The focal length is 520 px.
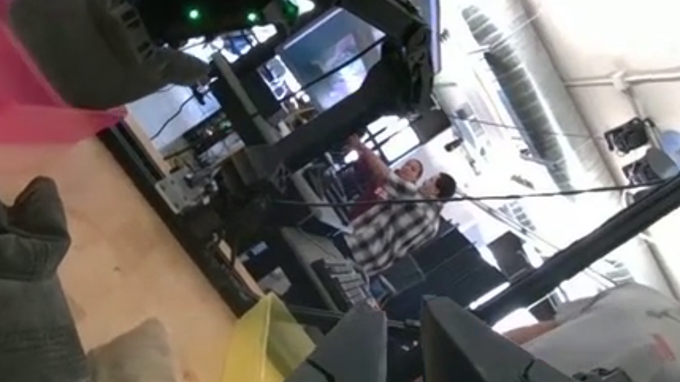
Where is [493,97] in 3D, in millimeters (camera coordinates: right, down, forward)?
(1470, -888, 4922)

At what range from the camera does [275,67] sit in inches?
47.40

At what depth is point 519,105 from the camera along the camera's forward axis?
467.9cm

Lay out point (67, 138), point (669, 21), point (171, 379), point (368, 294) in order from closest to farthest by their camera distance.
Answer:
point (171, 379), point (67, 138), point (368, 294), point (669, 21)

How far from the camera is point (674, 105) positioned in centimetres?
355.3

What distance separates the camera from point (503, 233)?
16.527 feet

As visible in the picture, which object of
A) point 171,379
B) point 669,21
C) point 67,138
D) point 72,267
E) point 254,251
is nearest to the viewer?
point 171,379

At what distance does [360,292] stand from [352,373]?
1.175 metres

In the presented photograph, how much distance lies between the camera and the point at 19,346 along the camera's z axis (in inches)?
11.95

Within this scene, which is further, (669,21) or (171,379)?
(669,21)

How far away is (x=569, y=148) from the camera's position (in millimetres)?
4655

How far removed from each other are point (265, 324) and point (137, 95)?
321 millimetres

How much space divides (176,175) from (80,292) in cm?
34.6

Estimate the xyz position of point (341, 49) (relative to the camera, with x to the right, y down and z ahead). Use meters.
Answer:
(0.005, -0.341, 1.267)

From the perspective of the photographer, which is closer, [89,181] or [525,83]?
[89,181]

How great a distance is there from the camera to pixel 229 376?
0.585 m

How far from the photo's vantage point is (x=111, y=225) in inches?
22.70

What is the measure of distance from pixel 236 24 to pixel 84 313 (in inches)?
12.01

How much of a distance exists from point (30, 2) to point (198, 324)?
0.393 m

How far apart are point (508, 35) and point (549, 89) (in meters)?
0.611

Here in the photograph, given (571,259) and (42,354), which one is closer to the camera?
(42,354)

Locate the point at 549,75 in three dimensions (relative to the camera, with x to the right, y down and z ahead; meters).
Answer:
(1.887, -1.039, 4.635)

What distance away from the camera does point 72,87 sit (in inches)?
21.98
